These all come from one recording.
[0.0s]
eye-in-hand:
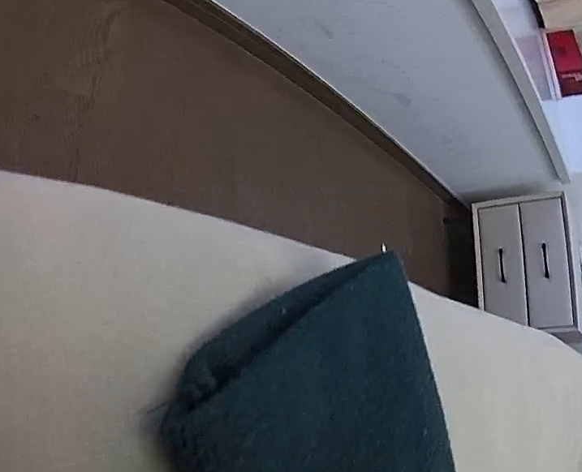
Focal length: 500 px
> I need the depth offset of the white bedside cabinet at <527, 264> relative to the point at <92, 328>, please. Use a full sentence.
From the camera, the white bedside cabinet at <527, 264> is more distant than the point at <92, 328> by 136.2cm.
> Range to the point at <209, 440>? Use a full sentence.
Looking through the camera, the point at <209, 440> is about 8.6cm away.
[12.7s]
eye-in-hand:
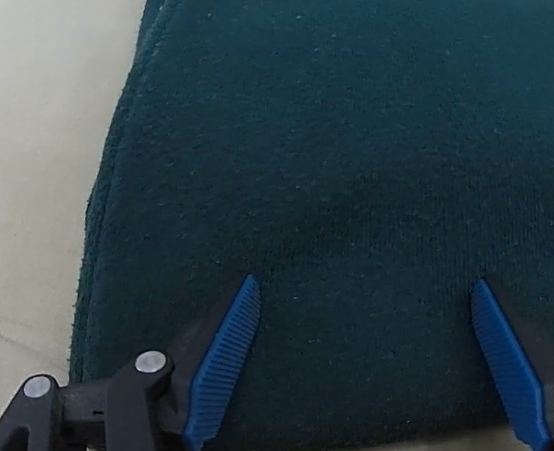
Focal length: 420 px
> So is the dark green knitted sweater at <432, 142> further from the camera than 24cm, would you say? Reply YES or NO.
NO
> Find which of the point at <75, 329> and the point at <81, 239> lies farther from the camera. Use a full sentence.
Seen from the camera, of the point at <75, 329> and the point at <81, 239> the further one is the point at <81, 239>.
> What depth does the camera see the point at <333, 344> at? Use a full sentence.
The z-distance from the camera to the point at <333, 344> is 10.6cm.
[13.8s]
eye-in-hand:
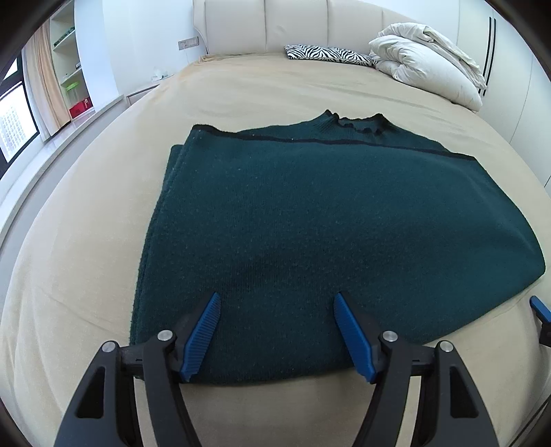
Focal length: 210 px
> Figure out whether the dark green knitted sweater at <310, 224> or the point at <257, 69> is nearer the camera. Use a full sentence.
Between the point at <257, 69> and the dark green knitted sweater at <310, 224>, the lens is nearest to the dark green knitted sweater at <310, 224>.
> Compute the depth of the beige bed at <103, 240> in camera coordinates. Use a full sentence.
The beige bed at <103, 240> appears at a camera distance of 14.6cm.
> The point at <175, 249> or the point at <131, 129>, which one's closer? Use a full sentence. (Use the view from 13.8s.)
Measured from the camera, the closer of the point at <131, 129> and the point at <175, 249> is the point at <175, 249>.
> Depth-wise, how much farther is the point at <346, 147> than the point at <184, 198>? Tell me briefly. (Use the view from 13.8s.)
Depth-wise, the point at <346, 147> exceeds the point at <184, 198> by 4.4cm.
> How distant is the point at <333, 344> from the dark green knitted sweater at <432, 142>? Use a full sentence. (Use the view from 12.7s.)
The real-world distance between the dark green knitted sweater at <432, 142> and the point at <333, 344> is approximately 6.9cm.
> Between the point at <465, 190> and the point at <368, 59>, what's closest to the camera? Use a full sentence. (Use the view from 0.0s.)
Looking at the point at <465, 190> and the point at <368, 59>, the camera sits closer to the point at <368, 59>.
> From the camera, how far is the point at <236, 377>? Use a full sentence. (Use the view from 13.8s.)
The z-distance from the camera to the point at <236, 377> is 9.0cm.
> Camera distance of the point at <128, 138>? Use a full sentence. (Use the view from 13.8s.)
Along the camera's viewing axis, the point at <128, 138> is 27.1cm out.
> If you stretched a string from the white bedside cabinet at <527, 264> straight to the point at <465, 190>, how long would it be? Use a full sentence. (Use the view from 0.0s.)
Taking depth into account, the white bedside cabinet at <527, 264> and the point at <465, 190> are 32.1cm apart.
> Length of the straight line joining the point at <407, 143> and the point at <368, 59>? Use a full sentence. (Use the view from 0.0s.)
The actual distance between the point at <407, 143> and the point at <368, 59> is close to 38.8cm.
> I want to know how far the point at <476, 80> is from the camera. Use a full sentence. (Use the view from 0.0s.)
The point at <476, 80> has a depth from the camera of 104.3cm.
